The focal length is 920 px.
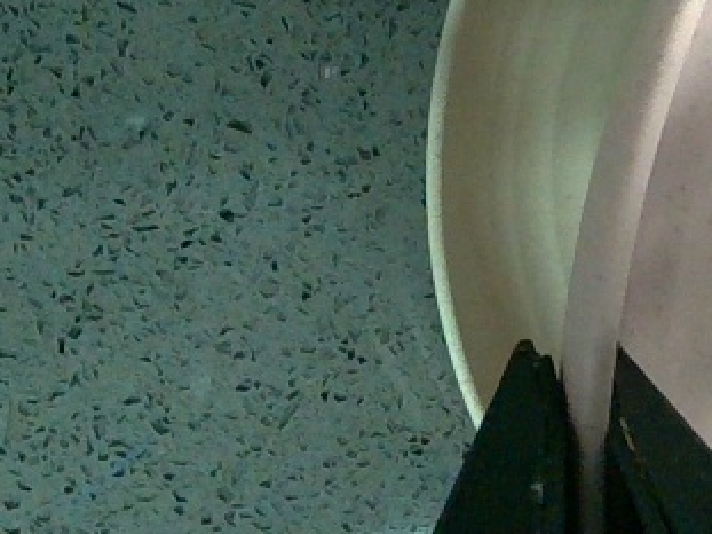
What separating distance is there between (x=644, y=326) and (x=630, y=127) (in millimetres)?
40

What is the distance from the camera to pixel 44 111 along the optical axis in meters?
0.17

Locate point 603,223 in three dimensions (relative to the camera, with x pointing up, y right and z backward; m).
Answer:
(0.004, 0.023, -0.084)

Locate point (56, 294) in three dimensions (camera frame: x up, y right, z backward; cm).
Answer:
(-0.5, -5.4, -17.6)

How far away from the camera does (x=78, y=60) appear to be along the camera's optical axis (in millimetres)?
171

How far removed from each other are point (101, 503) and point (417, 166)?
86 mm

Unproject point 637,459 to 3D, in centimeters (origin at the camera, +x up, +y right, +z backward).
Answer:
(-1.7, 2.4, -7.8)

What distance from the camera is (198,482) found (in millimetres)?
183

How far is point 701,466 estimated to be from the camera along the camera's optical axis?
78 millimetres

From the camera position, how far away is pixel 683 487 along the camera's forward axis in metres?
0.07

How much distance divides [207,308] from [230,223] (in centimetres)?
1.7

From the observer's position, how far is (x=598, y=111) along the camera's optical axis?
17.3 centimetres

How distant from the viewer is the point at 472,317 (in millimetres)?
158

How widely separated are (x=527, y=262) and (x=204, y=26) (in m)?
0.07

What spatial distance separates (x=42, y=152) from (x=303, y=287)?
0.175 feet

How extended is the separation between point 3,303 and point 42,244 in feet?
0.04

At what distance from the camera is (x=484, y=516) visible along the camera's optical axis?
0.07m

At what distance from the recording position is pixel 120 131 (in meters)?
0.17
